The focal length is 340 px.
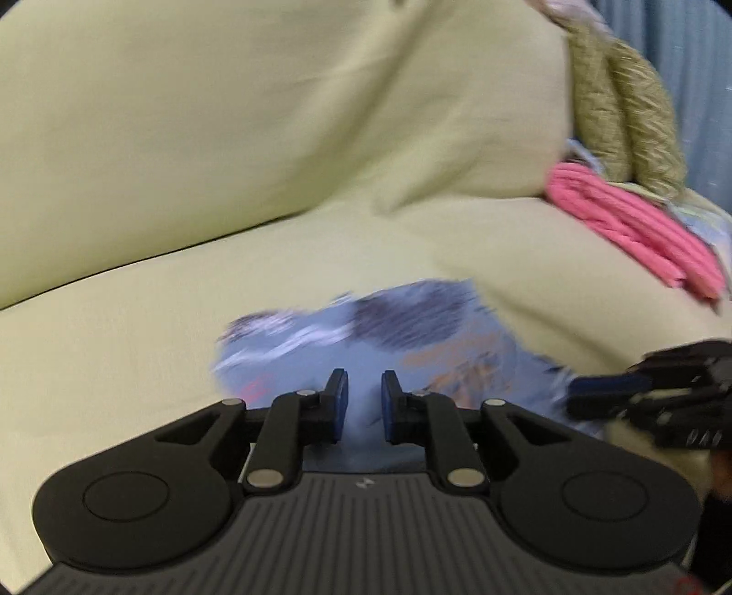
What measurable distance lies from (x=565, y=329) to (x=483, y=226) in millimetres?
205

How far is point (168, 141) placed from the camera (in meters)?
0.258

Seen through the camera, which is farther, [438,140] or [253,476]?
[438,140]

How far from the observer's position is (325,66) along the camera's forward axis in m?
0.296

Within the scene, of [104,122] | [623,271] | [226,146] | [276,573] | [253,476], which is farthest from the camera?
[623,271]

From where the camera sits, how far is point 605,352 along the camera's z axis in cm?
28.4

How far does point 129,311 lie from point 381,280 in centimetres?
25.2

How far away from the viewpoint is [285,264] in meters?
0.345

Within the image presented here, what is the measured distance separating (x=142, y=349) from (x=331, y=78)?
32.8 centimetres

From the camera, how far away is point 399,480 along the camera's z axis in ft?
0.204

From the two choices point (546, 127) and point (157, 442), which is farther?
point (546, 127)

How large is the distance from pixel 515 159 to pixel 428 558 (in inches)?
23.64

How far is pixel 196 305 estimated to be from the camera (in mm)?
286

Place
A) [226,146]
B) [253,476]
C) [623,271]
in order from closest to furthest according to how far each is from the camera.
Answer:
1. [253,476]
2. [226,146]
3. [623,271]

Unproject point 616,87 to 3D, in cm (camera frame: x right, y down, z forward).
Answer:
(51.1, -44.8, 45.0)

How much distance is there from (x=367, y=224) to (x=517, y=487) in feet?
1.301

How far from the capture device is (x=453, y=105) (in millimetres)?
406

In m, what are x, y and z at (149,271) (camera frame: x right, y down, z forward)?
(-0.239, -0.037, 0.317)

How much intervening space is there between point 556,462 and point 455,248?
0.360 meters

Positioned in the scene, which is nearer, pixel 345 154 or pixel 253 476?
pixel 253 476

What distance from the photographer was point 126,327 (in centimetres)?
25.3

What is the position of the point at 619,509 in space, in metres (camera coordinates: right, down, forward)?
(0.048, 0.039, 0.043)

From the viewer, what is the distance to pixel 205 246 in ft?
1.177
